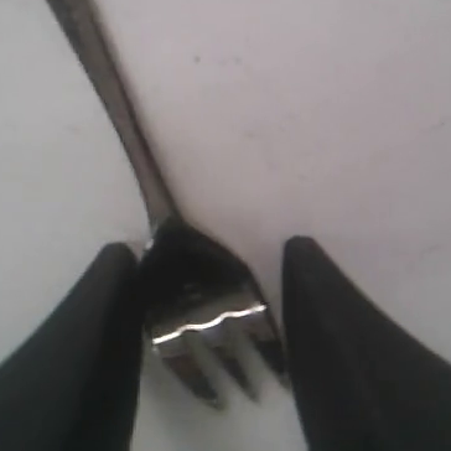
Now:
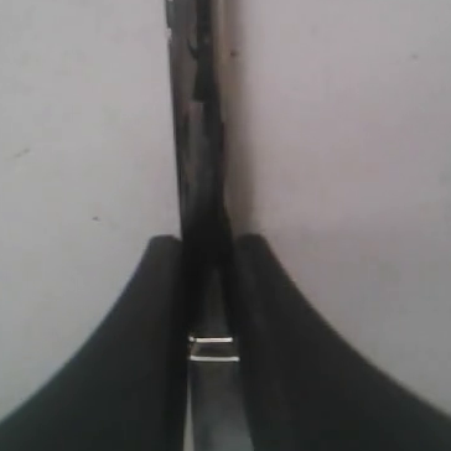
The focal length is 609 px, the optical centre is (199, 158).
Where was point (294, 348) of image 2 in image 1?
on the gripper
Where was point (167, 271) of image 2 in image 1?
on the gripper
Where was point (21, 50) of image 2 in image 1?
out of view
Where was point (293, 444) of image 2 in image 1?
on the gripper
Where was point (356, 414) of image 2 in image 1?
on the gripper
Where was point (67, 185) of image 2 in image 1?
out of view
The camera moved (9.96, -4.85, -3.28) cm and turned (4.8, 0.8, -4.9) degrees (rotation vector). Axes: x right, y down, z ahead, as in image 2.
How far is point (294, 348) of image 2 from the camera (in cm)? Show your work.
Same point in image 1: it moves with the camera, so can't triangulate
Estimated depth ≈ 8.5 cm
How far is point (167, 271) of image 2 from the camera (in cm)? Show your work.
Same point in image 1: it moves with the camera, so can't triangulate
Estimated depth ≈ 11.1 cm
